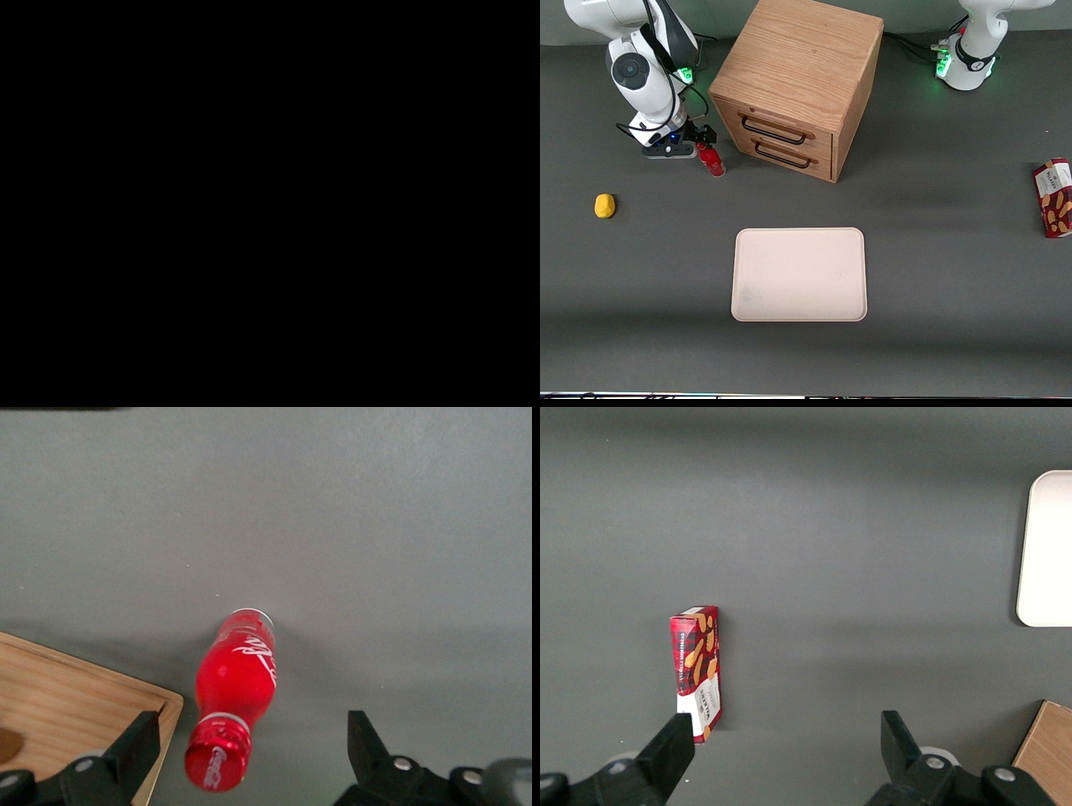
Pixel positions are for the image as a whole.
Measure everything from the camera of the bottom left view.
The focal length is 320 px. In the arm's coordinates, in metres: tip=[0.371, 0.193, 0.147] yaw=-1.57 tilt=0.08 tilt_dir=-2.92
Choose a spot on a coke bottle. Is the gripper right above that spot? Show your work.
Coke bottle: pixel (235, 692)
Spot straight below the gripper: (252, 682)
Gap right in the picture ≈ -0.009 m
Gap up in the picture ≈ -0.003 m
Picture right, in the arm's axes = (cos(yaw), sin(yaw)) = (cos(-1.57), sin(-1.57)) = (0.001, -1.000)
Picture up, in the arm's axes = (-sin(yaw), cos(yaw)) = (1.000, 0.001)
Move = gap right × picture right + gap up × picture up = -0.009 × (0.001, -1.000) + (-0.003) × (1.000, 0.001) = (-0.003, 0.009) m
New position = tip + move = (0.371, 0.193) + (-0.003, 0.009) = (0.368, 0.202) m
Length of the move = √((-0.003)² + 0.009²) = 0.009 m
Lined up (within 0.02 m)? 0.009 < 0.02, so yes
